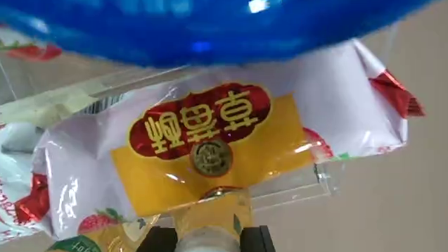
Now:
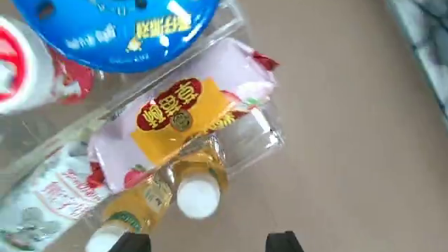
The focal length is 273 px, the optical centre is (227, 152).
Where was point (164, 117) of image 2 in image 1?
[183, 142]
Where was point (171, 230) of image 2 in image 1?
hidden
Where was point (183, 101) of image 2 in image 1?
[226, 125]
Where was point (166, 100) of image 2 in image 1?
[195, 111]
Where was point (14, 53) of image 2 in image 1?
out of view
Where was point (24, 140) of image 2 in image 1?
out of view
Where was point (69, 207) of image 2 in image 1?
out of view
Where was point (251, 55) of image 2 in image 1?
[378, 78]
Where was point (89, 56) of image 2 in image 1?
moved
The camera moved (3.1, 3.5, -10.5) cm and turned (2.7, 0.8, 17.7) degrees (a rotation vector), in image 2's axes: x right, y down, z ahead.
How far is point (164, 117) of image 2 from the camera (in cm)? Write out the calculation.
In image 1: (183, 142)
Lens distortion: small
With the camera's turn undone = (183, 142) rotated by (-2.7, -0.8, -17.7) degrees = (180, 169)
Shift in y = 169 - 117 = 52 px
Pixels from centre = 169 - 152 = 17 px
Depth = (focal length · move down - pixels from centre · move ahead) / shift = (273 · 3.5 - 17 · (-10.5)) / 52 = (955.5 - (-178.5)) / 52 = 1134 / 52 = 21.8 cm
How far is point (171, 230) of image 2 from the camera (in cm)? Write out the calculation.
In image 1: hidden, so can't triangulate
Estimated depth ≈ 43.1 cm
